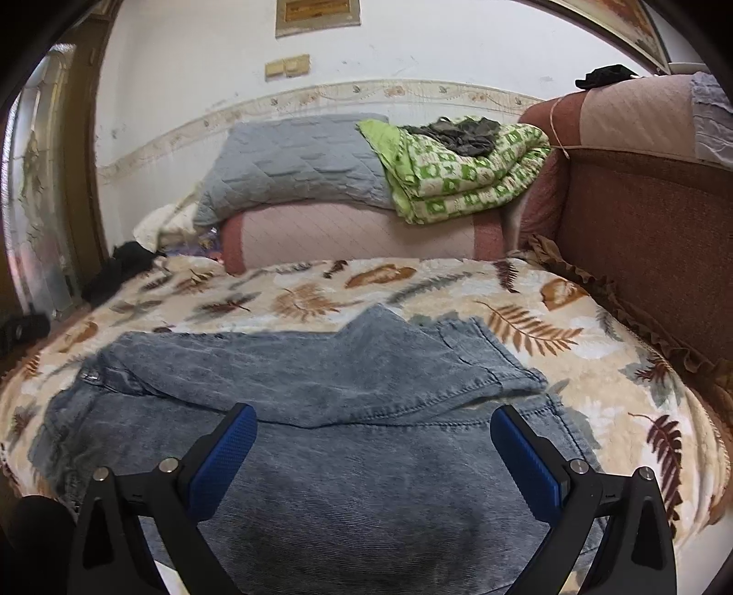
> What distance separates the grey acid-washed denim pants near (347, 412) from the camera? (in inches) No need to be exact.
About 9 inches from the camera.
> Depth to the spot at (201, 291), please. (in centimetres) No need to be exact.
Approximately 60 centimetres.
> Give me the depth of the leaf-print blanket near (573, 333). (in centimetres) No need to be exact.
About 35 centimetres from the camera.
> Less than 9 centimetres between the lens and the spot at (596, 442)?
No
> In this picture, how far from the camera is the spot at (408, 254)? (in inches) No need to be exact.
The spot at (408, 254) sits about 27 inches away.
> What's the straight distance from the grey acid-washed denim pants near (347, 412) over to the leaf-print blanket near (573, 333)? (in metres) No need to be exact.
0.36 metres or so.
